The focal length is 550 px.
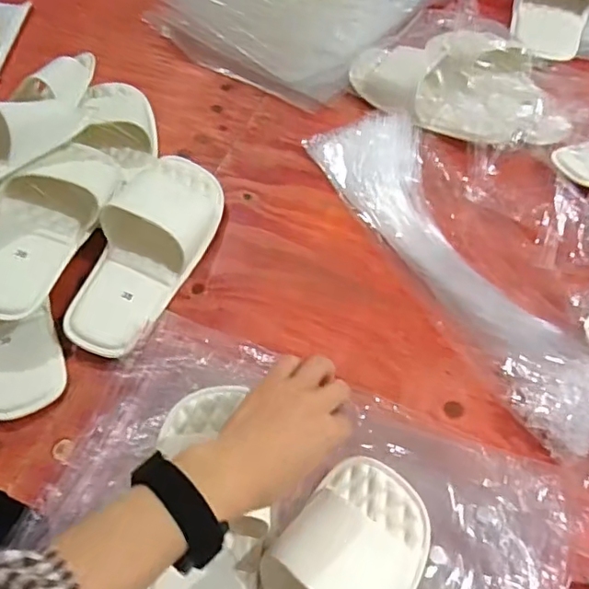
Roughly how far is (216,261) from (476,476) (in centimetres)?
32.5

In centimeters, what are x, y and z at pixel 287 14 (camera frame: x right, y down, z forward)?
(-0.9, -35.8, 70.9)

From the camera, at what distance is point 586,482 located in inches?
18.13

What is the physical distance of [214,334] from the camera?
0.517 meters

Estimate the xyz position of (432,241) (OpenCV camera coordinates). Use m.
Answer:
(0.148, -0.057, 0.598)

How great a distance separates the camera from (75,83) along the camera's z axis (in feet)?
2.172

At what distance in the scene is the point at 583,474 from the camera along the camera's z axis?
46.0 centimetres

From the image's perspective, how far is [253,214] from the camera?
2.050ft

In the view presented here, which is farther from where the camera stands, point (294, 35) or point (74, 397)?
point (294, 35)

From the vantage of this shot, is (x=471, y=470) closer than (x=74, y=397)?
Yes

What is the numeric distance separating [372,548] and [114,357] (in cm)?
28.2

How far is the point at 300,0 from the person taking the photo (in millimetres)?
711

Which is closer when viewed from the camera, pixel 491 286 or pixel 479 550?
pixel 479 550

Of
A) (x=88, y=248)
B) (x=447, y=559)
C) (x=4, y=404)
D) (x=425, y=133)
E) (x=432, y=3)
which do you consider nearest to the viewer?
(x=447, y=559)

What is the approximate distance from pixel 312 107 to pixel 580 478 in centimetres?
51.5

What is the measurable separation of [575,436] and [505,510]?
9.0cm

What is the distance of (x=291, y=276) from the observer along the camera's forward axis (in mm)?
582

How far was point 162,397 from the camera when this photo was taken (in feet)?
1.652

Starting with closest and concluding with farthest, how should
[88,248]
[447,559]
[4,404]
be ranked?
[447,559], [4,404], [88,248]

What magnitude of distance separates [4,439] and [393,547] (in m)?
0.344

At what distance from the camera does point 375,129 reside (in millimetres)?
665

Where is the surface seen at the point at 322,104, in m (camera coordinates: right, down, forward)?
(0.036, -0.245, 0.714)

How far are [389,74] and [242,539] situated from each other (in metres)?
0.559
